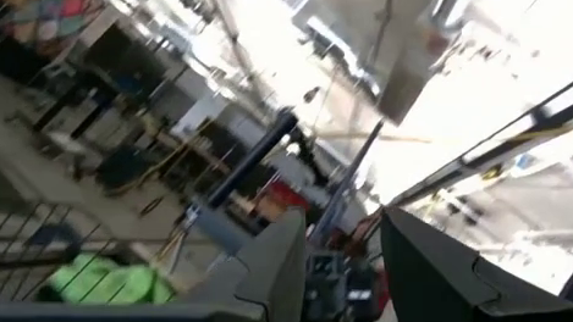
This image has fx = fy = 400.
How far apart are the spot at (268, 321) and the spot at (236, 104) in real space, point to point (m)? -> Approximately 5.573 m.
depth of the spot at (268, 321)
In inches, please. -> It's 2.3 in away.
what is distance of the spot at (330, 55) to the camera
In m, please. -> I'd say 4.344 m.
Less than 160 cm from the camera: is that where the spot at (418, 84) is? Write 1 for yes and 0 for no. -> 0
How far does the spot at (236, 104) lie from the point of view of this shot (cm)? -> 552.9 cm, roughly.
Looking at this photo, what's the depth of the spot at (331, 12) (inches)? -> 151.6 in, roughly.
